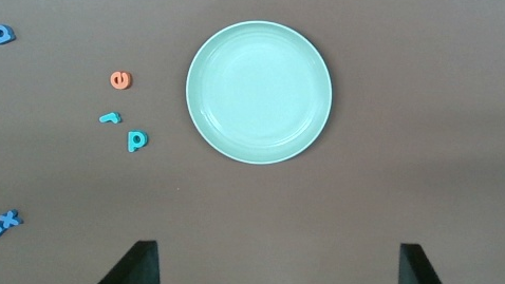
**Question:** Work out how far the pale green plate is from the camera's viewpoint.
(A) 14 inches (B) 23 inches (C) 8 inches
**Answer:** (B)

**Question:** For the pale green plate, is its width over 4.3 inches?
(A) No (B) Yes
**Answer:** (B)

